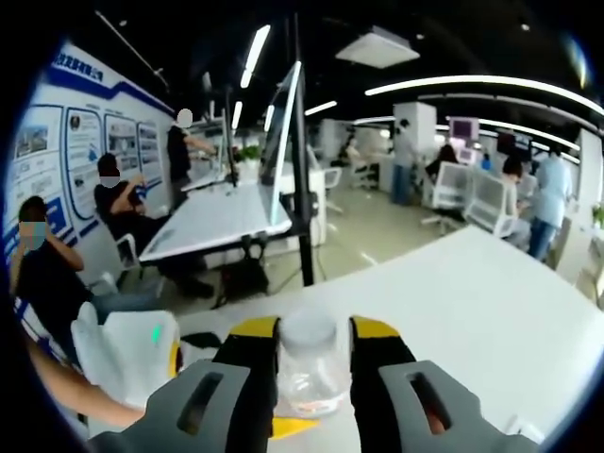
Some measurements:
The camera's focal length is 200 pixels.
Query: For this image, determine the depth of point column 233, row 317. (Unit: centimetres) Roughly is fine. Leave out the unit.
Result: 31
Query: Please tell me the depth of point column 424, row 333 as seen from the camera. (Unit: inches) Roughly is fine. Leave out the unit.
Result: 10
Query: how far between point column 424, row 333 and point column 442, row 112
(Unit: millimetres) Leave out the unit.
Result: 5592
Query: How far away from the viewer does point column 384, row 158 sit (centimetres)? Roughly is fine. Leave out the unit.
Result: 356
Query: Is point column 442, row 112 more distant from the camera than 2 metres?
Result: yes
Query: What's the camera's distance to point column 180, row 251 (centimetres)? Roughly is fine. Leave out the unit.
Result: 26
